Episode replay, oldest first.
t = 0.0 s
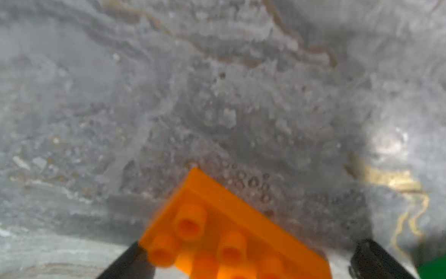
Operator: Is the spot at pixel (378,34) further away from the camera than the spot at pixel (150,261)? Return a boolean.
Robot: False
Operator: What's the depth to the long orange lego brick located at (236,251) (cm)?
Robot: From the lens, the long orange lego brick located at (236,251) is about 8.5 centimetres away.
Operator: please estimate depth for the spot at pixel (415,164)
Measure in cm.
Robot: The spot at pixel (415,164) sits 7.2 centimetres from the camera.
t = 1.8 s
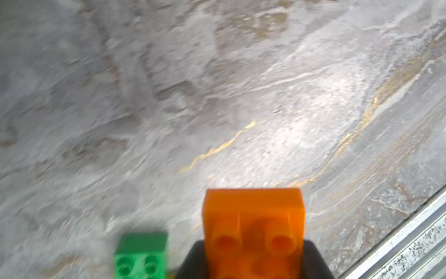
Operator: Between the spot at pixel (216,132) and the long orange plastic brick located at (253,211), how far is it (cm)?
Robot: The Euclidean distance from the long orange plastic brick located at (253,211) to the spot at pixel (216,132) measures 10.3 centimetres.
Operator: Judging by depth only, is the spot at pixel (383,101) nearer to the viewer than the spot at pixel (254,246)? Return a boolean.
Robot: False
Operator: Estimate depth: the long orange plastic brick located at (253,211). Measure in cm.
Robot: From the viewpoint of this photo, the long orange plastic brick located at (253,211) is 8.1 centimetres away.
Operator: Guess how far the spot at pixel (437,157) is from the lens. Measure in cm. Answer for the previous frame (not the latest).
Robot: The spot at pixel (437,157) is at a depth of 7.0 centimetres.
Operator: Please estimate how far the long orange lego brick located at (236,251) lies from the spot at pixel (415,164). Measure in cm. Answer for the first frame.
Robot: Straight-line distance, the long orange lego brick located at (236,251) to the spot at pixel (415,164): 6.1 centimetres.
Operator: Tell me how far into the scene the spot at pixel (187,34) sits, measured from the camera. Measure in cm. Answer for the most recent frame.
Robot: Judging by eye, the spot at pixel (187,34) is 15.9 centimetres from the camera.
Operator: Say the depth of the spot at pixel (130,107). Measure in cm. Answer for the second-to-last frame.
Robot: The spot at pixel (130,107) sits 8.1 centimetres from the camera.
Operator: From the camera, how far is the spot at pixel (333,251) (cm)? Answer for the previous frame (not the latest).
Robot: Looking through the camera, the spot at pixel (333,251) is about 9.4 centimetres away.
